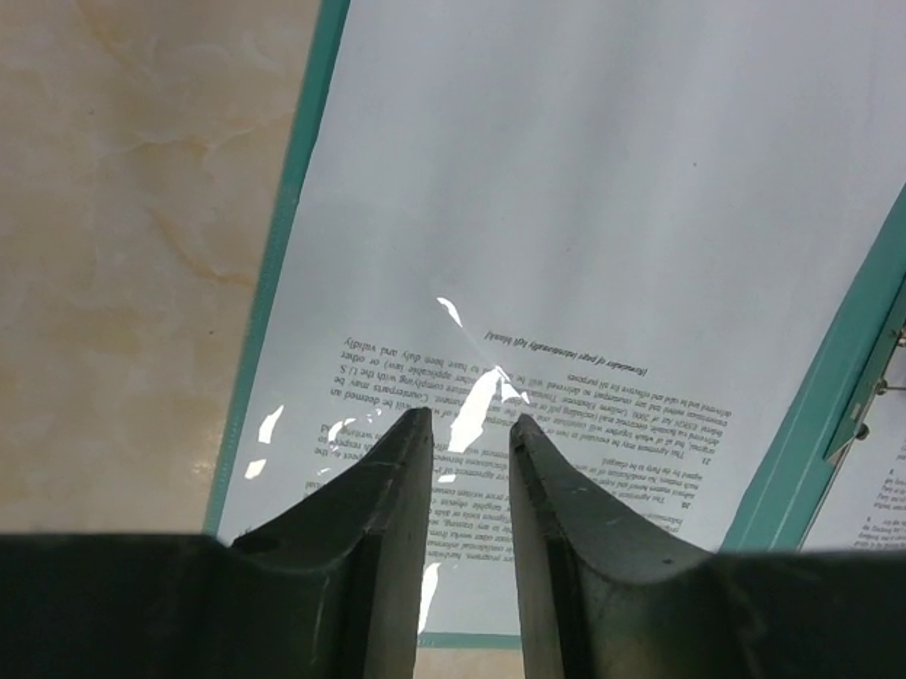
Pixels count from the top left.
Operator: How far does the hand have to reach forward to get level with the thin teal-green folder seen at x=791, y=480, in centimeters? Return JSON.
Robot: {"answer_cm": 5.9}
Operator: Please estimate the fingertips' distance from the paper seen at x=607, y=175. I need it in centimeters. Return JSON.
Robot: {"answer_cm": 11.3}
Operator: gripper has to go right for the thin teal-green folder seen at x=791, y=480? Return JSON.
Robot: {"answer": true}
